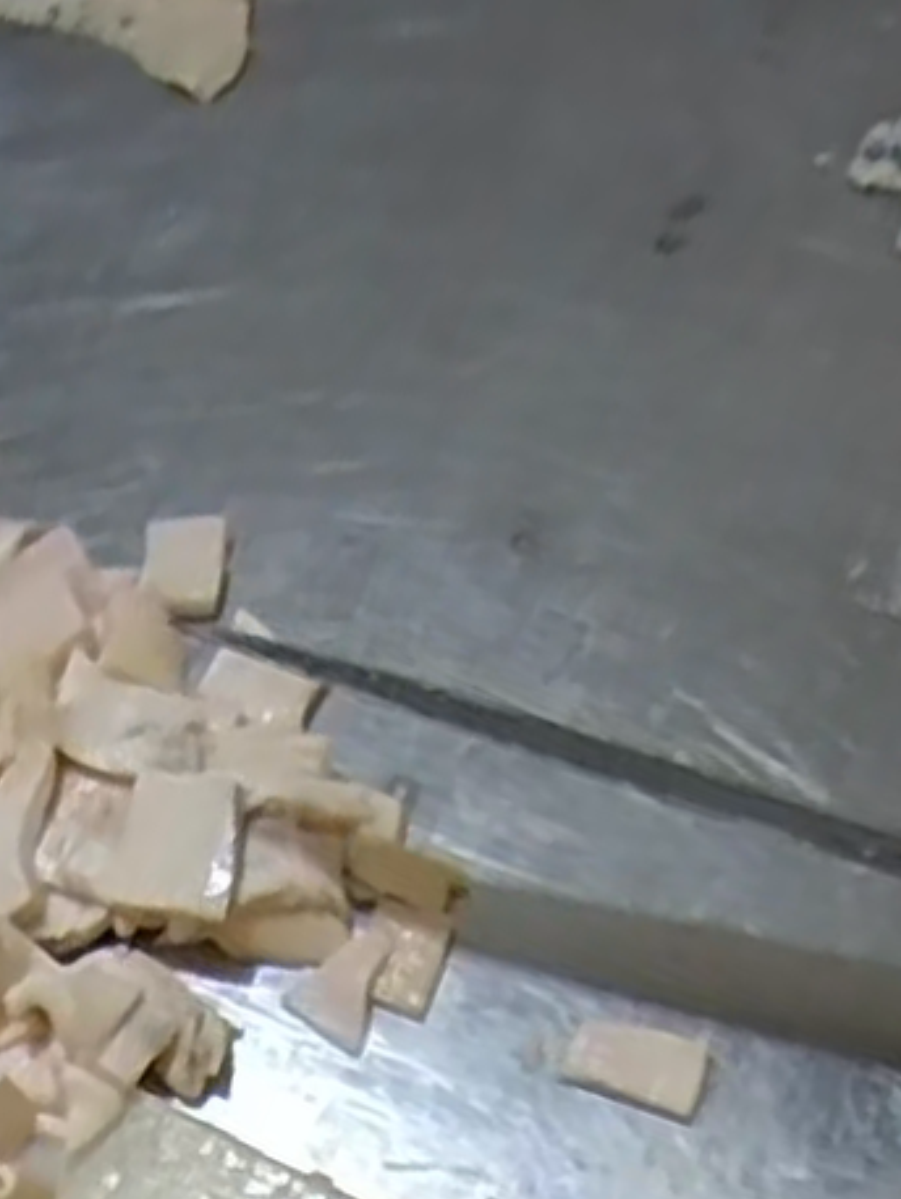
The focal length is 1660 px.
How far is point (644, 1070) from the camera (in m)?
0.556
